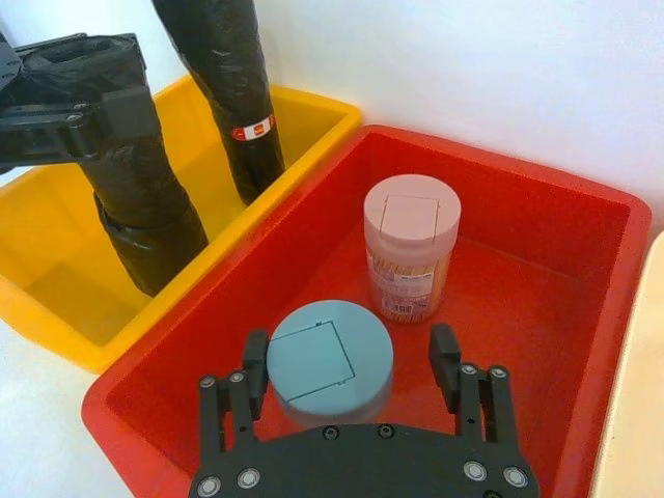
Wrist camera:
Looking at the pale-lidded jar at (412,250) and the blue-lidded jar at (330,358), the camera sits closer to the blue-lidded jar.
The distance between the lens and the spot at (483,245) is 29 centimeters.
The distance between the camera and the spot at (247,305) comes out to 23 centimeters.
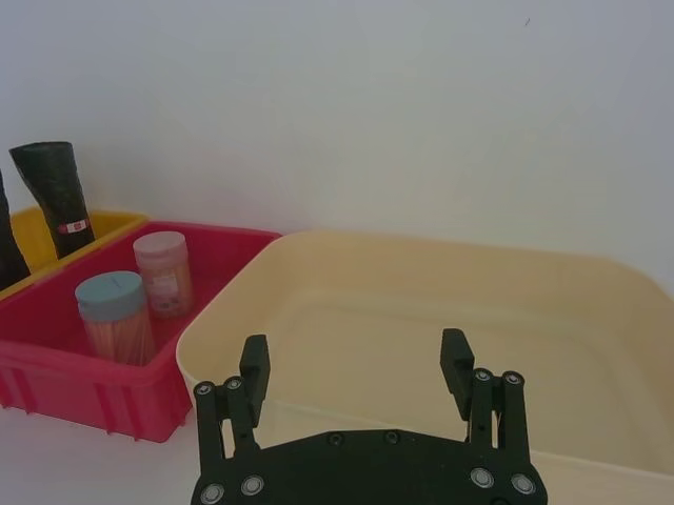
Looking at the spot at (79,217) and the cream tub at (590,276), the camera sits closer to the cream tub at (590,276).
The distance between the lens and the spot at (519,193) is 38 centimeters.
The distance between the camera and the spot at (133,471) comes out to 28 centimeters.
